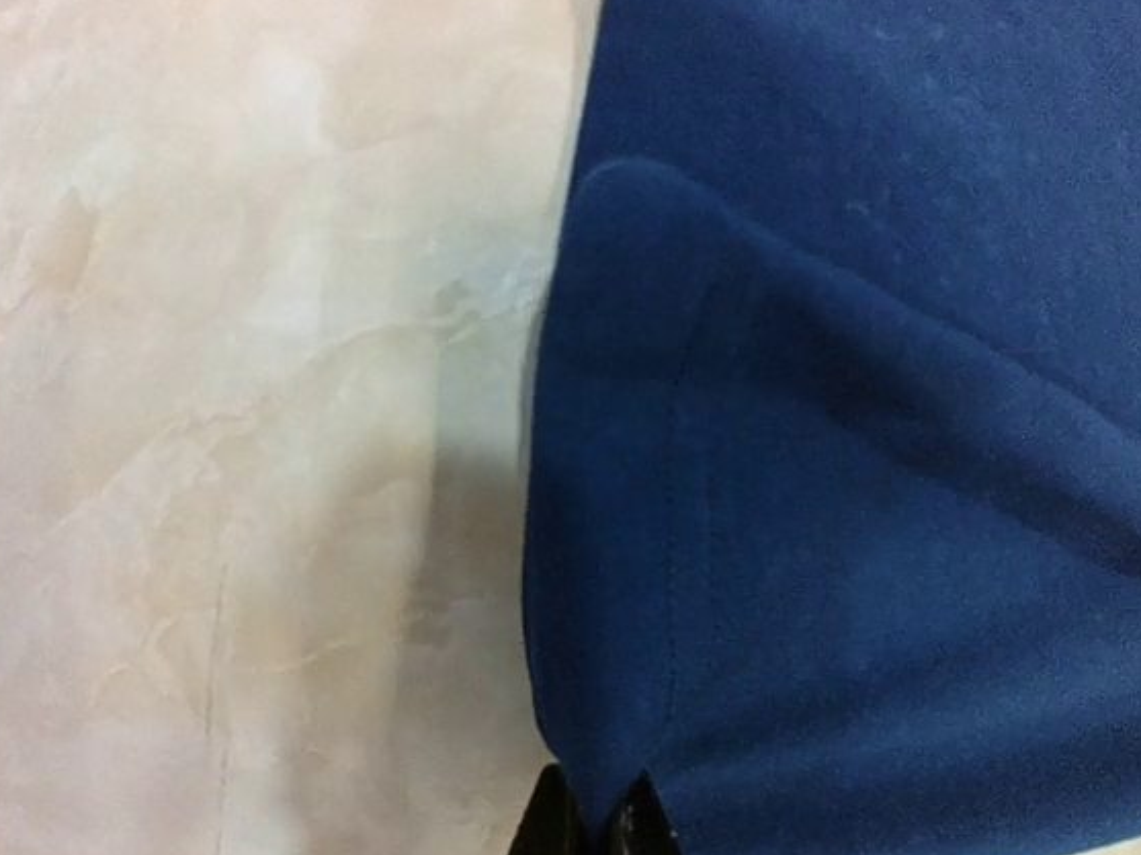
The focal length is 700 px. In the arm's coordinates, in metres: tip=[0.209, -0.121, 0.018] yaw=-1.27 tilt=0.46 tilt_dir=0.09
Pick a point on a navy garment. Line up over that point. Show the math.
Navy garment: pixel (890, 558)
Spot straight below the gripper: (593, 795)
Error right in the picture ≈ 0.052 m
Error up in the picture ≈ 0.032 m
Picture right, in the arm's axes = (cos(yaw), sin(yaw)) = (cos(-1.27), sin(-1.27)) = (0.296, -0.955)
Picture up, in the arm's axes = (-sin(yaw), cos(yaw)) = (0.955, 0.296)
Move = error right × picture right + error up × picture up = 0.052 × (0.296, -0.955) + 0.032 × (0.955, 0.296) = (0.046, -0.040) m
Goal = tip + move = (0.209, -0.121) + (0.046, -0.040) = (0.255, -0.161) m
Distance to move = √(0.046² + (-0.040)²) = 0.061 m
Lined up before moving (within 0.02 m)? 0.061 ≥ 0.02, so no
